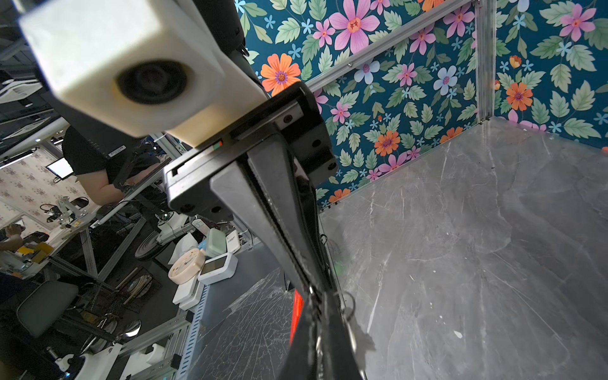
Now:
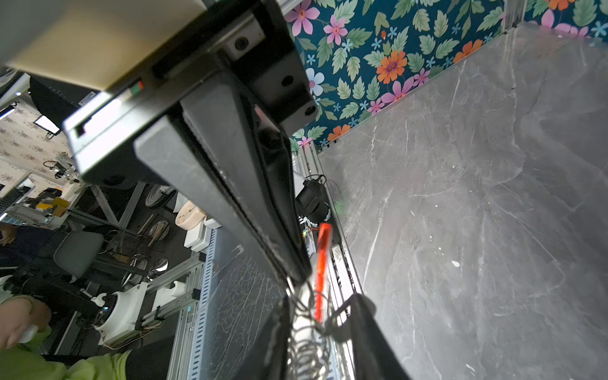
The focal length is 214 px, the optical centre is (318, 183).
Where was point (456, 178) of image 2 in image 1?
[451, 244]
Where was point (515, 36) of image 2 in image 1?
[489, 126]
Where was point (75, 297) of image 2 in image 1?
[38, 357]
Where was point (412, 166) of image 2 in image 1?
[409, 231]
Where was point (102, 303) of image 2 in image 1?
[65, 367]
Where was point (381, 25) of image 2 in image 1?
[378, 111]
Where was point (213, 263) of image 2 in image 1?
[200, 324]
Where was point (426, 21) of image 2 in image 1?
[415, 111]
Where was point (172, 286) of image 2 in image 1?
[149, 350]
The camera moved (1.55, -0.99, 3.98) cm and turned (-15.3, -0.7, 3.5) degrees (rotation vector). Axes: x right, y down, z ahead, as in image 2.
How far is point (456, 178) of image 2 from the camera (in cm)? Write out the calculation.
Same point in image 1: (451, 244)
Lens distortion: small
Corrected for the turn = (451, 244) rotated by (15.3, 0.7, -3.5) degrees = (452, 178)
Parallax in x = 452 - 456 = -4 px, too small to triangulate
Depth: about 48.9 cm
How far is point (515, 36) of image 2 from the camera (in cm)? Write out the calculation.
Same point in image 1: (489, 126)
Lens distortion: small, but non-square pixels can throw off triangulation
Depth: about 62.1 cm
